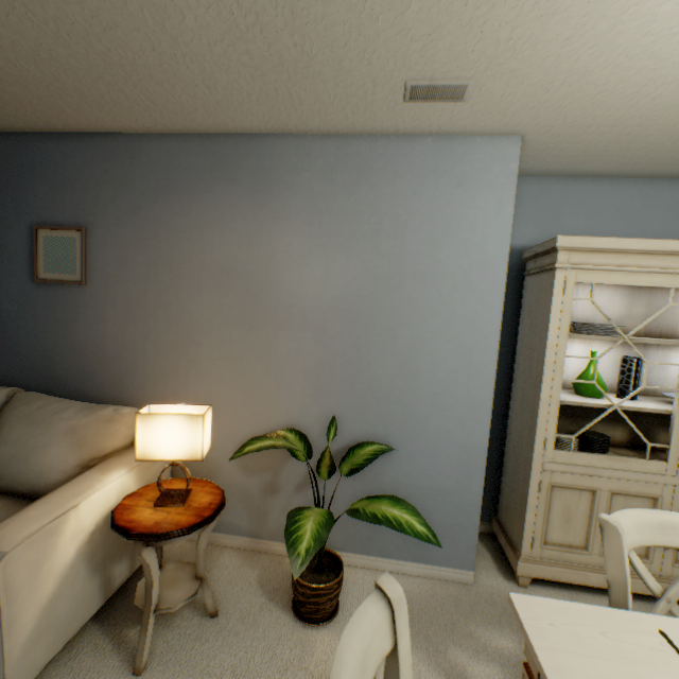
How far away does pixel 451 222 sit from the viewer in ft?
6.03

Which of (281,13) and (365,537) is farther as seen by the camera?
(365,537)

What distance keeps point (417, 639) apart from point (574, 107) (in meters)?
2.56

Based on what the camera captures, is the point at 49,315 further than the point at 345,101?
Yes

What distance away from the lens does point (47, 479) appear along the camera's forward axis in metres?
1.65

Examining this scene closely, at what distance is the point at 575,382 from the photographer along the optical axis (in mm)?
2055

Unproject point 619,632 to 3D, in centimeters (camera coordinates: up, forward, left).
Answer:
(-75, 87, -71)

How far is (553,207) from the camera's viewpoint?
7.36 ft

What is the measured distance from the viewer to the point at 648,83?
132cm

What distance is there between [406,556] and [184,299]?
2.04 meters

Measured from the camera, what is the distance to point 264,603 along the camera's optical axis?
177 centimetres

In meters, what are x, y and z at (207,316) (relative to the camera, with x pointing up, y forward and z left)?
(0.14, 2.05, 0.80)

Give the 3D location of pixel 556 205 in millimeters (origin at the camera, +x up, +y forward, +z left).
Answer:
(885, 2238, -1430)

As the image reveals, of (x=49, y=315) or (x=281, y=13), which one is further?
(x=49, y=315)

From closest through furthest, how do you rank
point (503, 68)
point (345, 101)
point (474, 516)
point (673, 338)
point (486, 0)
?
point (486, 0), point (503, 68), point (345, 101), point (474, 516), point (673, 338)

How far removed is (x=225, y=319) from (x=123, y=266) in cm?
73

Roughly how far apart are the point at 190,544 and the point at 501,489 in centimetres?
207

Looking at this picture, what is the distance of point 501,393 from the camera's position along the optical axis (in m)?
2.38

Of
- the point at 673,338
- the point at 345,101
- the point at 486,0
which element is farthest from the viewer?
the point at 673,338

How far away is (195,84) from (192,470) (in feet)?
6.85

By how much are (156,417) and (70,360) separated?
47.9 inches

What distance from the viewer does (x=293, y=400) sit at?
2.03 meters

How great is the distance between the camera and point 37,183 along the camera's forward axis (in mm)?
2115
